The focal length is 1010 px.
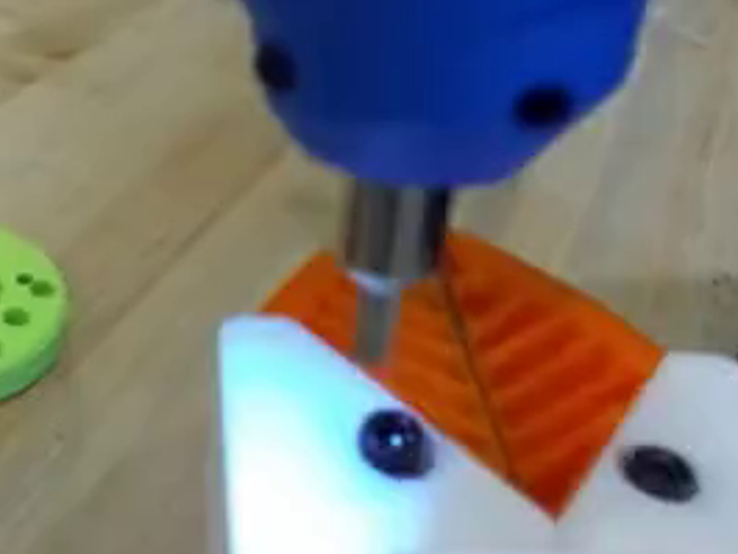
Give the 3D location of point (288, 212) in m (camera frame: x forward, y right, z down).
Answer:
(0.487, -0.039, -0.031)

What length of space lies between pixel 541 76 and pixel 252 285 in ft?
1.18

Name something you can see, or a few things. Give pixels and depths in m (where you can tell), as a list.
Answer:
- white holder (460, 521)
- dark screw (394, 441): 0.122 m

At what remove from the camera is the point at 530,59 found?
0.09 metres

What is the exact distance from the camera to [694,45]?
76.7 centimetres

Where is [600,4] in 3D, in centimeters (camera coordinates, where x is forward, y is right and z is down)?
(8.7, 1.9, -2.3)

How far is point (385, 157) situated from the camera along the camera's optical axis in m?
0.09

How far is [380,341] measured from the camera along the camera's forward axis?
14.2cm

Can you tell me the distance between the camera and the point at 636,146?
627mm

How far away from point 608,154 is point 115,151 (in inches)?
11.22

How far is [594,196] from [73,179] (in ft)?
0.91

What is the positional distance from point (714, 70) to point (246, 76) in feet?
1.12

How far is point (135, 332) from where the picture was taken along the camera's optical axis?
398 mm

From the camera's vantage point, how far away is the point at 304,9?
0.09 meters

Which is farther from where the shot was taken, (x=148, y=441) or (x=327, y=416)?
(x=148, y=441)

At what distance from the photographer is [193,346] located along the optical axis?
402mm

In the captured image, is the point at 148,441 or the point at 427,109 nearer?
the point at 427,109

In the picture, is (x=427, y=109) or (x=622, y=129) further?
(x=622, y=129)
